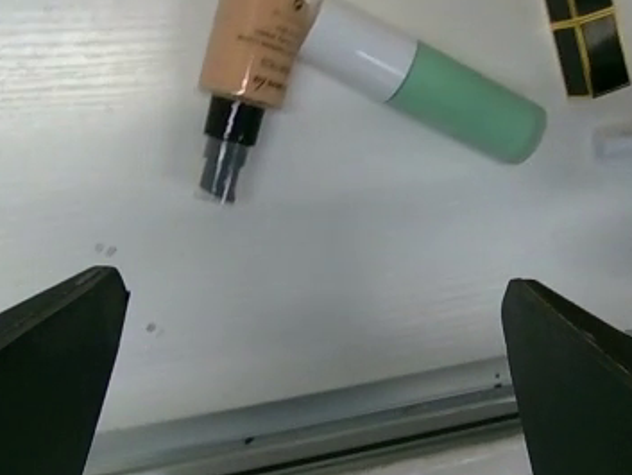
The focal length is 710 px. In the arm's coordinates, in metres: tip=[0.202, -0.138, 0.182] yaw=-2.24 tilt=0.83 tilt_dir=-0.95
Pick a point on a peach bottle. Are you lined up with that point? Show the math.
Peach bottle: at (251, 56)
Spot straight below the gripper: (218, 208)
Error right in the picture: about 0.010 m
Error up in the picture: about 0.064 m
Picture right, in the arm's axes = (cos(yaw), sin(yaw)) = (cos(-2.24), sin(-2.24)) = (-0.620, -0.784)
Picture up, in the arm's axes = (-sin(yaw), cos(yaw)) = (0.784, -0.620)
Move = error right * picture right + error up * picture up = 0.010 * (-0.620, -0.784) + 0.064 * (0.784, -0.620) = (0.044, -0.048) m
Target = tip + move = (0.202, -0.138) + (0.044, -0.048) = (0.246, -0.186) m
Distance to move = sqrt(0.044^2 + (-0.048)^2) = 0.065 m
Lined up (within 0.02 m)? 0.065 >= 0.02, so no
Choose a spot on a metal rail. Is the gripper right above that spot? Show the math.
Metal rail: at (357, 405)
Spot straight below the gripper: (218, 208)
Error right in the picture: about 0.068 m
Error up in the picture: about -0.100 m
Picture right, in the arm's axes = (cos(yaw), sin(yaw)) = (cos(-2.24), sin(-2.24)) = (-0.620, -0.784)
Picture up, in the arm's axes = (-sin(yaw), cos(yaw)) = (0.784, -0.620)
Move = error right * picture right + error up * picture up = 0.068 * (-0.620, -0.784) + (-0.100) * (0.784, -0.620) = (-0.121, 0.009) m
Target = tip + move = (0.202, -0.138) + (-0.121, 0.009) = (0.081, -0.129) m
Distance to move = sqrt((-0.121)^2 + 0.009^2) = 0.121 m
Lined up (within 0.02 m)? 0.121 >= 0.02, so no
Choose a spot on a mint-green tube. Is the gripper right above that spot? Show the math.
Mint-green tube: at (428, 81)
Spot straight below the gripper: (218, 208)
Error right in the picture: about 0.087 m
Error up in the picture: about 0.056 m
Picture right, in the arm's axes = (cos(yaw), sin(yaw)) = (cos(-2.24), sin(-2.24)) = (-0.620, -0.784)
Picture up, in the arm's axes = (-sin(yaw), cos(yaw)) = (0.784, -0.620)
Move = error right * picture right + error up * picture up = 0.087 * (-0.620, -0.784) + 0.056 * (0.784, -0.620) = (-0.010, -0.103) m
Target = tip + move = (0.202, -0.138) + (-0.010, -0.103) = (0.192, -0.241) m
Distance to move = sqrt((-0.010)^2 + (-0.103)^2) = 0.103 m
Lined up (within 0.02 m)? 0.103 >= 0.02, so no
